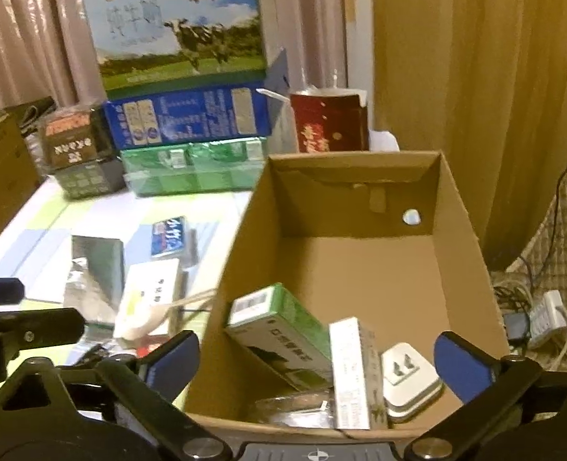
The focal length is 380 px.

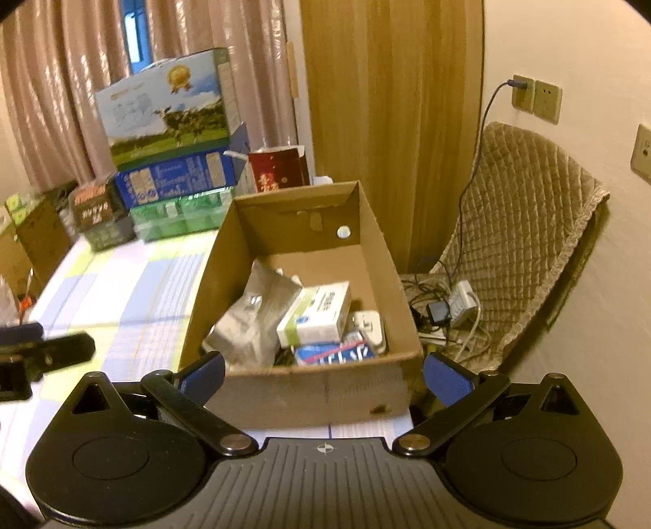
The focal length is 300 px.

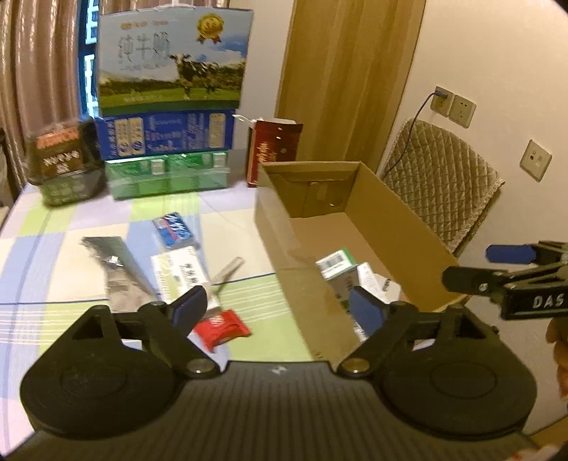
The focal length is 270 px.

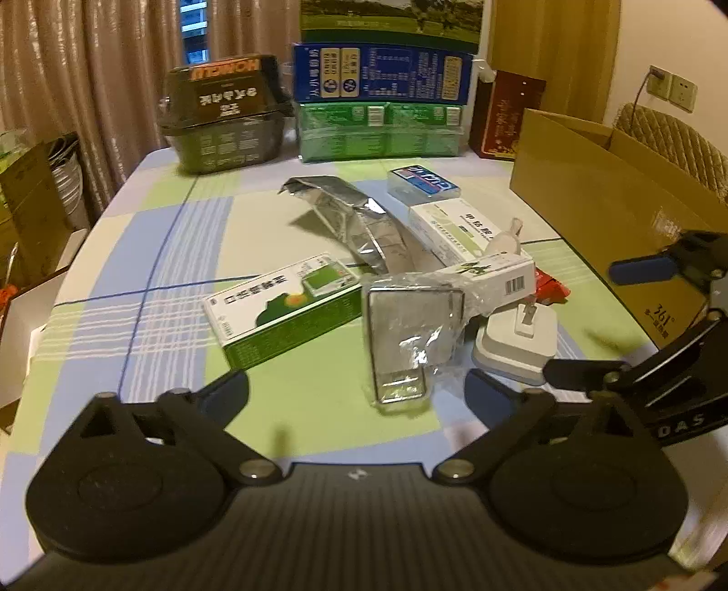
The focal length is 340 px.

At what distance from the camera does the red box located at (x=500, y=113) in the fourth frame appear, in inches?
18.9
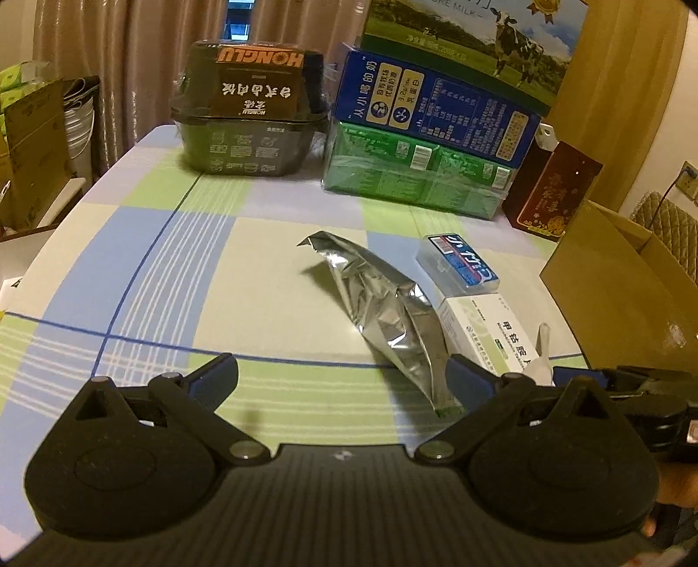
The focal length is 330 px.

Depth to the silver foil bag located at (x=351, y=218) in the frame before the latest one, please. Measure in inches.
11.5
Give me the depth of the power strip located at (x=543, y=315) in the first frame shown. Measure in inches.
23.7
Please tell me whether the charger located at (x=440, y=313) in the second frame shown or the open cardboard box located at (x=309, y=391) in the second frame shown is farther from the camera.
charger
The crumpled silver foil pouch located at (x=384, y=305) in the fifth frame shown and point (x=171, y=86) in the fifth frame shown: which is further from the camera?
point (x=171, y=86) in the fifth frame shown
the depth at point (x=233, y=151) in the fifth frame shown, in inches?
14.4
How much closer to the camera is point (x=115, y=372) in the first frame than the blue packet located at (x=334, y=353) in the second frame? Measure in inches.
9.6
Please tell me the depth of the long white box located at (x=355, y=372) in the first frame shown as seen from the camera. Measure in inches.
11.7
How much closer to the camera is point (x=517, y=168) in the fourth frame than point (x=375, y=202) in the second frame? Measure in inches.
18.2
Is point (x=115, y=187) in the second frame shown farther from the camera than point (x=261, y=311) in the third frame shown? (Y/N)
Y
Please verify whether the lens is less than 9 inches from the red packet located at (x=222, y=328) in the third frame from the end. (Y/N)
N
